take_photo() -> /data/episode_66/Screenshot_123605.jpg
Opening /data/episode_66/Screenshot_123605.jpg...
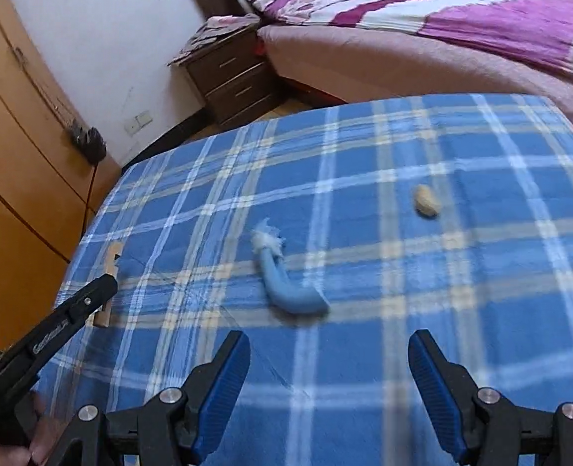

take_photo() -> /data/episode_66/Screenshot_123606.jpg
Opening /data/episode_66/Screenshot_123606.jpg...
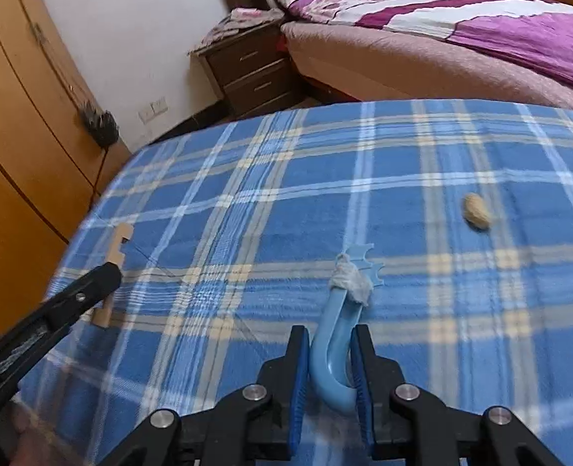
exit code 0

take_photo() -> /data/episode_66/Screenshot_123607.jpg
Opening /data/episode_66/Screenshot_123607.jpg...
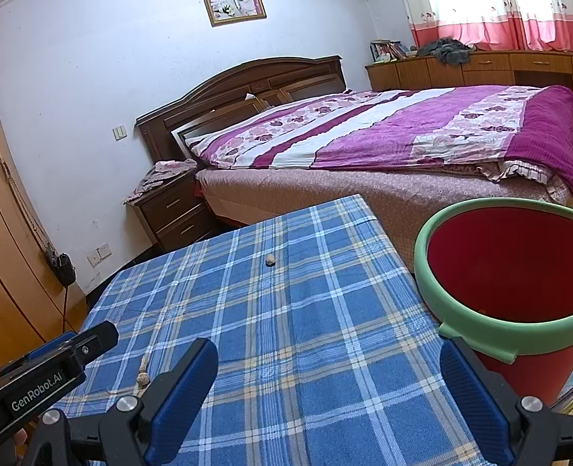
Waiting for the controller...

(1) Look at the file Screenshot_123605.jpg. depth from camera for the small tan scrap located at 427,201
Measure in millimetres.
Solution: Approx. 181 mm.
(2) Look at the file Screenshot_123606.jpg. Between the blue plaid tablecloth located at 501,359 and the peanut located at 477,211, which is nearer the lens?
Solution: The blue plaid tablecloth.
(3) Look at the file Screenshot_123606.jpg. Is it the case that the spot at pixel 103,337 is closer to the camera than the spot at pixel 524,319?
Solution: No.
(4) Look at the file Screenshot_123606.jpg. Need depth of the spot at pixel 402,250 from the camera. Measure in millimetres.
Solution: Approx. 158 mm.
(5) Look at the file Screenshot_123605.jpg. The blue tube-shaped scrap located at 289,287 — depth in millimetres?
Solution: Approx. 167 mm.
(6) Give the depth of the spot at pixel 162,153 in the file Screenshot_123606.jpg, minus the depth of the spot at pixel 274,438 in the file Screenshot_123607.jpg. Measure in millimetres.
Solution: 151 mm.
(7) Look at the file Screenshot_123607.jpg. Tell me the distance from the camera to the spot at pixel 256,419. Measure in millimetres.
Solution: Approx. 231 mm.
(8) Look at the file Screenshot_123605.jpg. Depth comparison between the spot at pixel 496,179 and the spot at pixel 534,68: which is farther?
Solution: The spot at pixel 534,68.
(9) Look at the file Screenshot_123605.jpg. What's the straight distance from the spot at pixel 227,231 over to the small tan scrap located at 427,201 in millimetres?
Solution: Approx. 150 mm.
